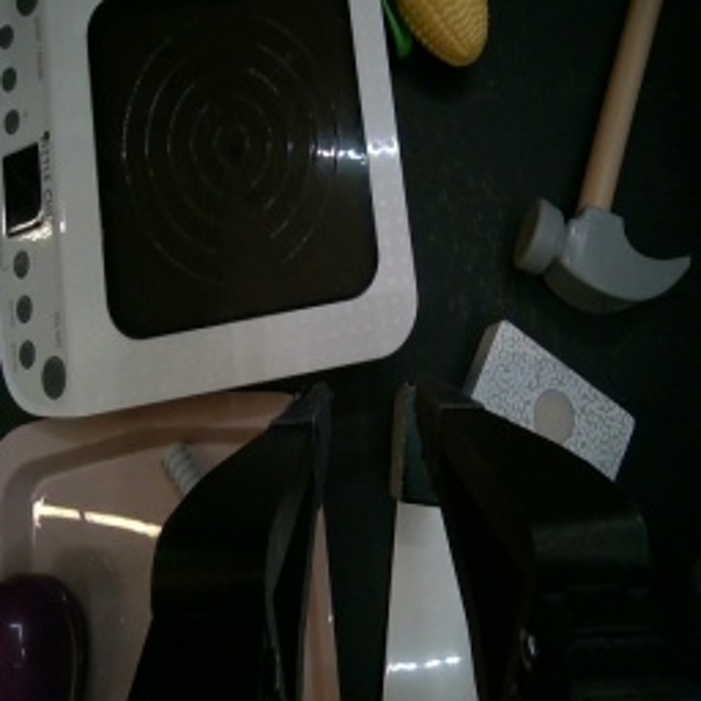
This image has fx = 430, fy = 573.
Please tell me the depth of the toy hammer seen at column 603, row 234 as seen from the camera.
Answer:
22.3 centimeters
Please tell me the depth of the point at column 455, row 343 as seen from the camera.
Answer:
24.0 centimeters
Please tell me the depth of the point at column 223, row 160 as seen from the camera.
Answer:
21.3 centimeters
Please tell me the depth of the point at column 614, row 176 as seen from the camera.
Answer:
23.4 centimeters
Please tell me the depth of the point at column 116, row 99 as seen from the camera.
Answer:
21.4 centimeters
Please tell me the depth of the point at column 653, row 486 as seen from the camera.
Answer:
23.3 centimeters
